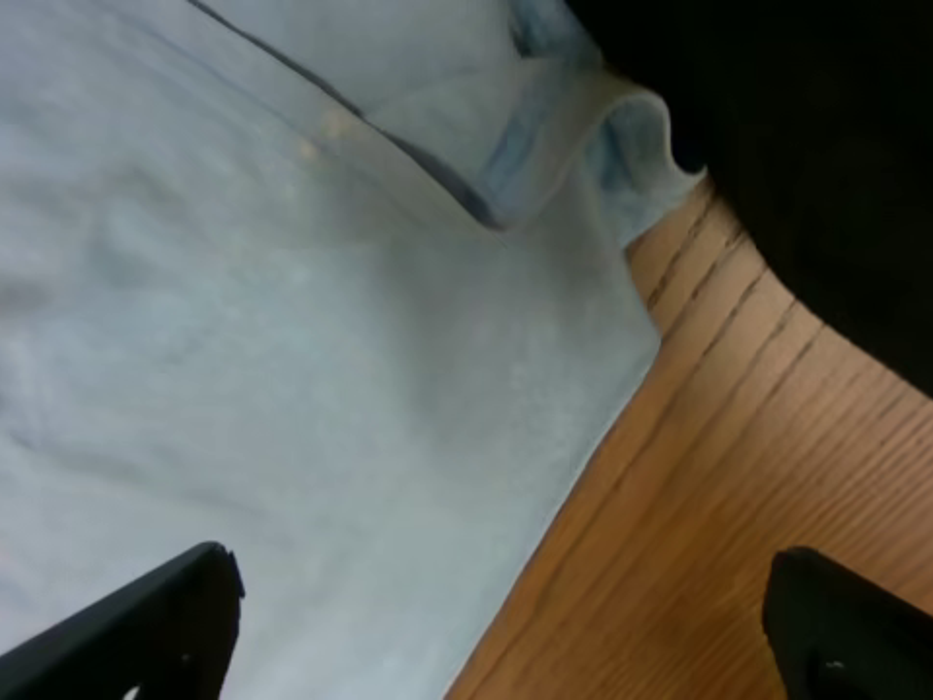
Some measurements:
Gripper-to-black garment near (902, 125) alignment offset, please.
(A) right by 3 in, then down by 2 in
(B) left by 3 in, then up by 2 in
(C) right by 3 in, then up by 2 in
(D) left by 3 in, then down by 2 in
C
Distance the end effector must still advance to draw even with the black garment near (902, 125)? Roughly is fine.
2 in.
fingertips—the cloth near (245, 350) distance?
(A) 4 in
(B) 6 in
(C) 3 in
A
